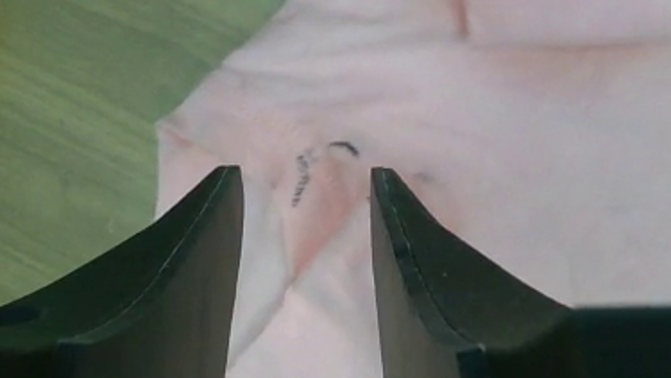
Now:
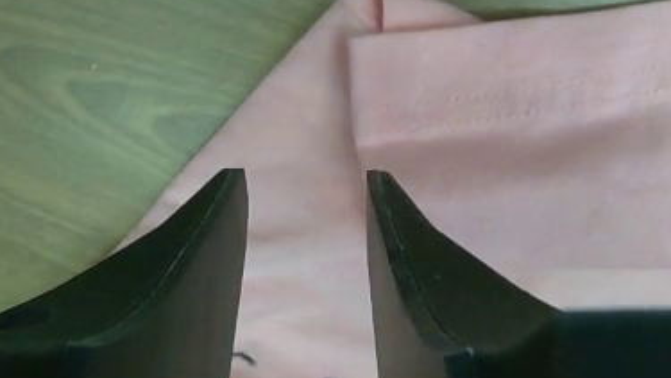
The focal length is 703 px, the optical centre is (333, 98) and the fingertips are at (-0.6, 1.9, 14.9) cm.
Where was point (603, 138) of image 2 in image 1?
out of view
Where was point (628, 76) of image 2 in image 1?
out of view
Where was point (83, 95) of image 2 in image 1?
out of view
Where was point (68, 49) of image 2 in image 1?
out of view
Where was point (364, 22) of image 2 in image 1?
out of view
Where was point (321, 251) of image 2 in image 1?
[420, 41]
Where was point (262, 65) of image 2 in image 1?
out of view
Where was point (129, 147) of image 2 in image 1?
out of view
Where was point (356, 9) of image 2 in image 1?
out of view
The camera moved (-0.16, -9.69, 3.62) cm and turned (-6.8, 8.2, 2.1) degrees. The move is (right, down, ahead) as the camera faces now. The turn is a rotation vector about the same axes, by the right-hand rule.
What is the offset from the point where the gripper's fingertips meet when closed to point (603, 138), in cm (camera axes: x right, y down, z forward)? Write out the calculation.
In image 1: out of view, so can't triangulate
Depth by eye ≈ 20.6 cm
Right of the camera = (x − centre x) × depth / focal length = (603 − 333) × 20.6 / 703 = 7.9 cm
Down from the camera = (y − centre y) × depth / focal length = (138 − 98) × 20.6 / 703 = 1.2 cm
Offset = (right, down, depth) − fingertips = (7.9, 1.2, 20.6) − (-0.6, 1.9, 14.9) = (8.5, -0.7, 5.7) cm
Between the fingers? no
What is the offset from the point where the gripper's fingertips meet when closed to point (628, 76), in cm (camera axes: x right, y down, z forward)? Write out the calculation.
In image 1: out of view, so can't triangulate
Depth by eye ≈ 20.1 cm
Right of the camera = (x − centre x) × depth / focal length = (628 − 333) × 20.1 / 703 = 8.4 cm
Down from the camera = (y − centre y) × depth / focal length = (76 − 98) × 20.1 / 703 = -0.6 cm
Offset = (right, down, depth) − fingertips = (8.4, -0.6, 20.1) − (-0.6, 1.9, 14.9) = (9.0, -2.5, 5.2) cm
Between the fingers? no
